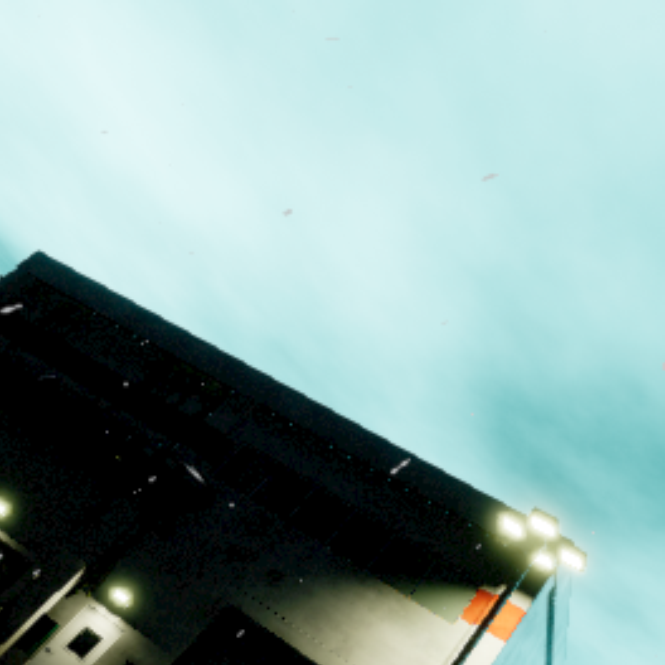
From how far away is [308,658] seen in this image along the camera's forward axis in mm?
20578

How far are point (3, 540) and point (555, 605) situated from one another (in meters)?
16.0

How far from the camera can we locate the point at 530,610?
2017cm

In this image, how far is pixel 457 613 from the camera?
20.6 metres

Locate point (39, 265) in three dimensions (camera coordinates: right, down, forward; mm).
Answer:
(-10165, -1963, 33380)

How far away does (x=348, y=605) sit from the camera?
21.4m

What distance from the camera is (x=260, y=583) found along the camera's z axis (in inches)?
884

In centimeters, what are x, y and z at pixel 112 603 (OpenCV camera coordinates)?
(-573, 760, 2305)

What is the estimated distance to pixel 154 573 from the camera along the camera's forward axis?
922 inches

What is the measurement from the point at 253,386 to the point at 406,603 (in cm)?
927

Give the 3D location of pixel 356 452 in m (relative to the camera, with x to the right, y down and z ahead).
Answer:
(0.87, 3.82, 24.58)

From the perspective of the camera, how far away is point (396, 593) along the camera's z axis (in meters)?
21.3

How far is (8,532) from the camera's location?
25433 mm

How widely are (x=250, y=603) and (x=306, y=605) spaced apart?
1.52m

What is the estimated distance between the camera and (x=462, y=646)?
19.7 m

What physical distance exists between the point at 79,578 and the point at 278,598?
565cm
